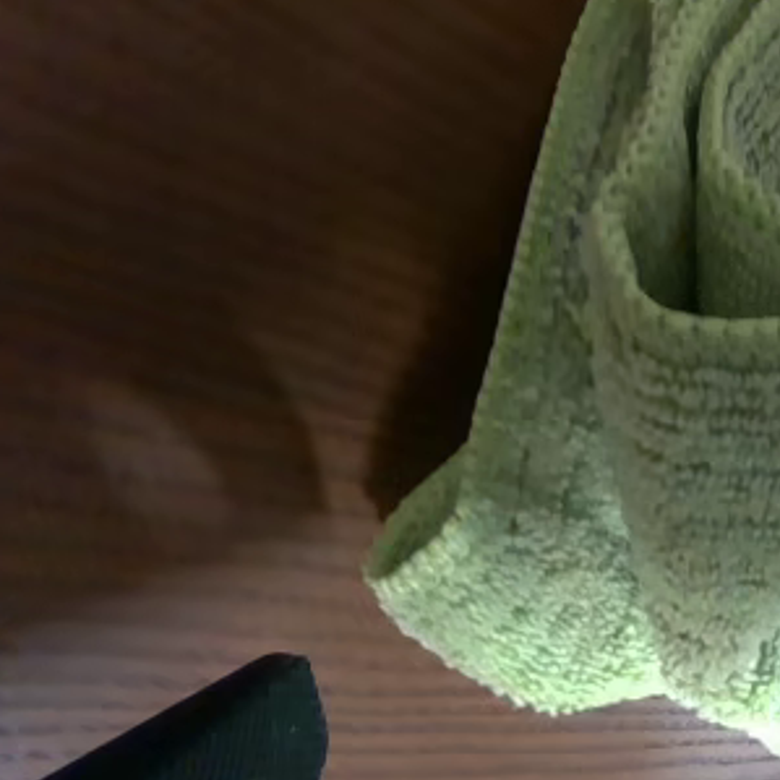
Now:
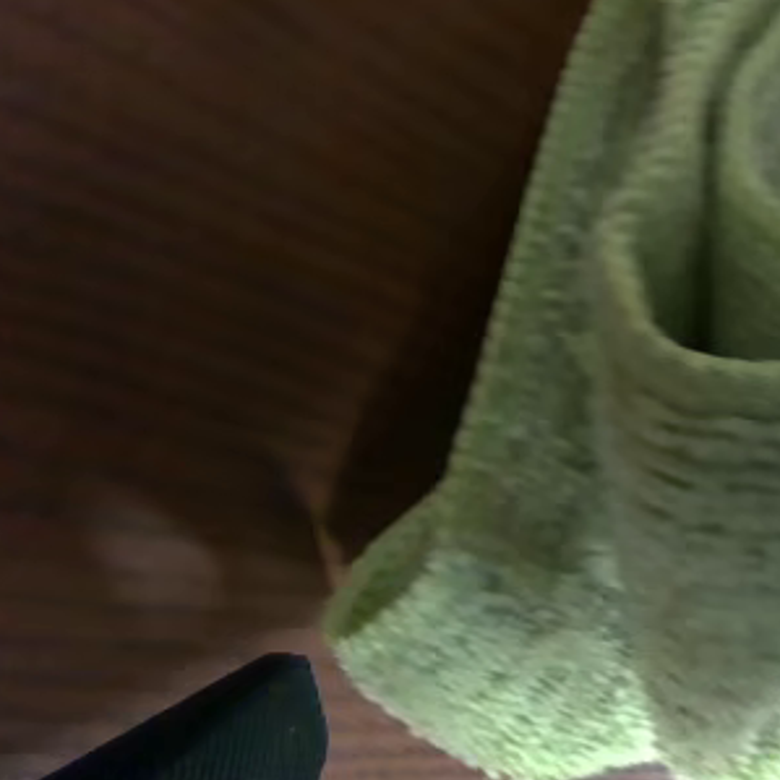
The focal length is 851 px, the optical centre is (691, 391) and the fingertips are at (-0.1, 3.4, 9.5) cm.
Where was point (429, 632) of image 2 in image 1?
[457, 570]
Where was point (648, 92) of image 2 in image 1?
[637, 85]
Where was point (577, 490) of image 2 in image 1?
[585, 445]
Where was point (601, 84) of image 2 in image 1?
[595, 79]
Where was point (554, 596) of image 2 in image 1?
[566, 538]
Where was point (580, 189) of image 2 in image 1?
[579, 175]
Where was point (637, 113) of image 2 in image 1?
[628, 104]
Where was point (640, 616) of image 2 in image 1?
[641, 551]
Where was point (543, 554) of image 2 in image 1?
[556, 501]
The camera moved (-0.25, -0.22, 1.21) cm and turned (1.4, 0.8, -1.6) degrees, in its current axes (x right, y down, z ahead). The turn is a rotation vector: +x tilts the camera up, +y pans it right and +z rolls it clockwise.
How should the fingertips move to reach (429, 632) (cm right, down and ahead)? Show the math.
Same point in image 1: (457, 570)
Lens distortion: small
Without the rotation = (457, 570) rotated by (-1.4, -0.8, 1.6) degrees = (438, 586)
Shift in y = 586 - 632 = -46 px
Pixels from centre = 586 - 391 = 195 px
Depth = (focal length * move down - pixels from centre * move ahead) / shift = (851 * (-0.22) - 195 * 1.21) / (-46) = (-187.22 - 235.95) / (-46) = -423.17 / (-46) = 9.2 cm
Right of the camera = (x - centre x) * depth / focal length = (429 - 691) * 9.2 / 851 = -2.8 cm
Down from the camera = (y - centre y) * depth / focal length = (632 - 391) * 9.2 / 851 = 2.6 cm
Offset = (right, down, depth) - fingertips = (-2.8, 2.6, 9.2) - (-0.1, 3.4, 9.5) = (-2.7, -0.8, -0.3) cm
Would closing now pinch that exact spot? maybe
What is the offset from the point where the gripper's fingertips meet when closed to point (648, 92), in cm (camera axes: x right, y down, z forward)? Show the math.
Same point in image 1: (637, 85)
Lens distortion: small
Without the rotation = (637, 85) rotated by (-1.4, -0.8, 1.6) degrees = (634, 106)
Shift in x = 634 - 648 = -14 px
Pixels from centre = 634 - 691 = -57 px
Depth = (focal length * move right - pixels from centre * move ahead) / shift = (851 * (-0.25) - (-57) * 1.21) / (-14) = (-212.75 - (-68.97)) / (-14) = -143.78 / (-14) = 10.3 cm
Right of the camera = (x - centre x) * depth / focal length = (648 - 691) * 10.3 / 851 = -0.5 cm
Down from the camera = (y - centre y) * depth / focal length = (92 - 391) * 10.3 / 851 = -3.6 cm
Offset = (right, down, depth) - fingertips = (-0.5, -3.6, 10.3) - (-0.1, 3.4, 9.5) = (-0.4, -7.0, 0.8) cm
Would closing now pinch that exact spot? no
